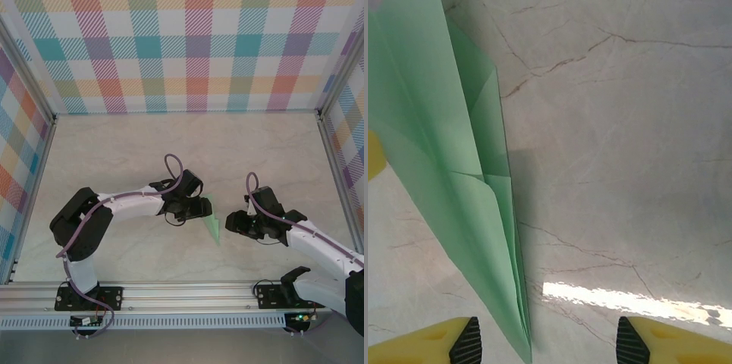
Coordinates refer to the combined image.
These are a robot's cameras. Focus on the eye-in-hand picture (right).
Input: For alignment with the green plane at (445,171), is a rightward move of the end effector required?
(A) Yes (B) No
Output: (B)
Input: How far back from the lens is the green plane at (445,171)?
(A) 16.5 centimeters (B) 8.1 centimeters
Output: (A)
